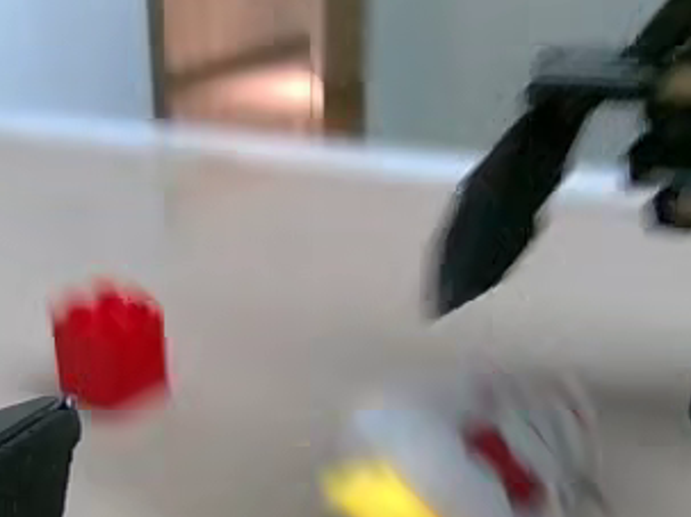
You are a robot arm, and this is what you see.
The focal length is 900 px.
Compute the depth of the point at [147, 431] in camera coordinates. [metres] A rough figure will do. Digits only. -> 0.33
Compute the depth of the point at [12, 440] in camera coordinates. [metres] A rough figure will do. Digits only. -> 0.08
Compute the depth of the point at [101, 297] in camera coordinates. [metres] A rough figure will do. Digits only. -> 0.34
Compute the depth of the point at [338, 486] in camera coordinates. [metres] A rough figure will do. Digits only. -> 0.22
Compute the depth of the point at [480, 397] in camera coordinates. [metres] A rough figure will do. Digits only. -> 0.26
